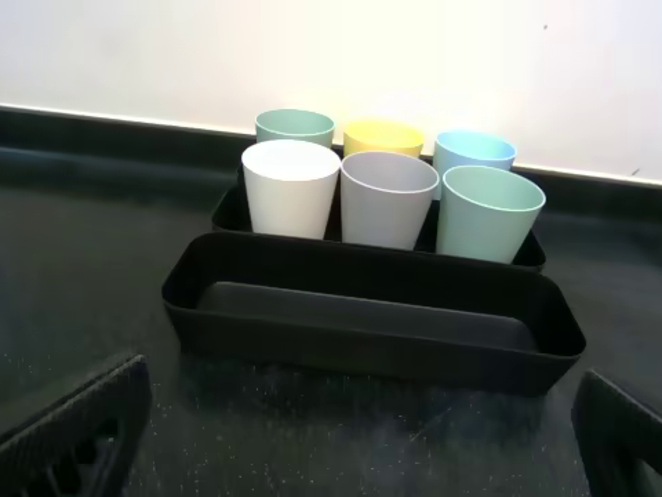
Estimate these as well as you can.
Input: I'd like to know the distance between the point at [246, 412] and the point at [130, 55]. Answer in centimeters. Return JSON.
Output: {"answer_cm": 40.3}
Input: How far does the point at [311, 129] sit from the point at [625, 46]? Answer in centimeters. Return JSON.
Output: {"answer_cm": 30.4}
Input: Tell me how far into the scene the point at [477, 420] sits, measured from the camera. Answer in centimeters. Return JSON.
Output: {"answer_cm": 26.2}
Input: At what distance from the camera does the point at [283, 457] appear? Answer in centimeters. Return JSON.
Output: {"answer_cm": 23.4}
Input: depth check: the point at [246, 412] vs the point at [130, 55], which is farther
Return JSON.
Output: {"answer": "point at [130, 55]"}
